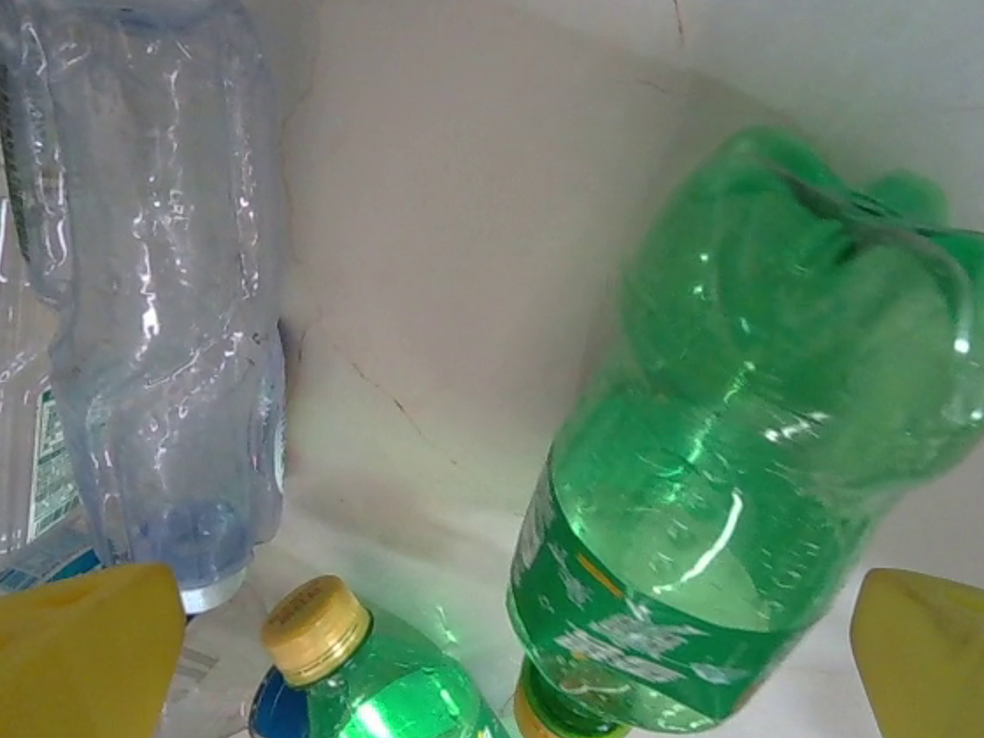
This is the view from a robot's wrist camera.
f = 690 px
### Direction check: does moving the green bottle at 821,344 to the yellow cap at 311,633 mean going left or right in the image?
left

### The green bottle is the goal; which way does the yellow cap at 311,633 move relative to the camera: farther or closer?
closer

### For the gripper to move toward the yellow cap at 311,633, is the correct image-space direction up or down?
down

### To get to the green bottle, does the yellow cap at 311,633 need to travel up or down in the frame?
up

